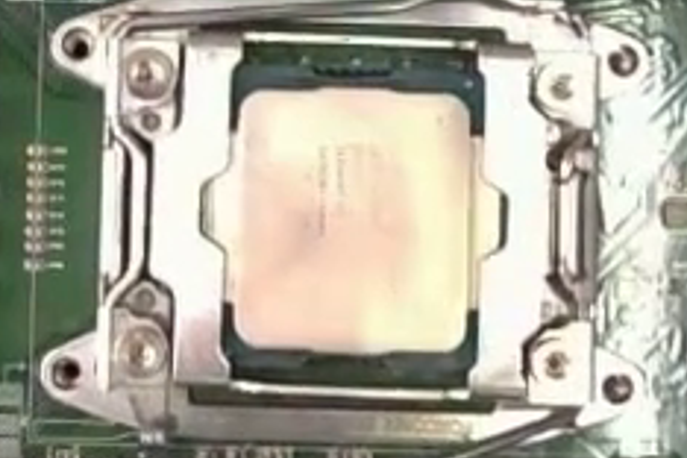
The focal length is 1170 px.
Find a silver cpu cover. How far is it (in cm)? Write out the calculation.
Location: (342, 230)
Edge pixels: (104, 217), (597, 217)
Size in pixels = 597 - 104 = 493 px
Actual size ≈ 8.3 cm
Distance = focal length × actual size / size in pixels = 1170 × 8.3 / 493 = 19.7 cm
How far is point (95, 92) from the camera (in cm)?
20.0
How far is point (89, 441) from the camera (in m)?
0.20
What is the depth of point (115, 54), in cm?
19.6
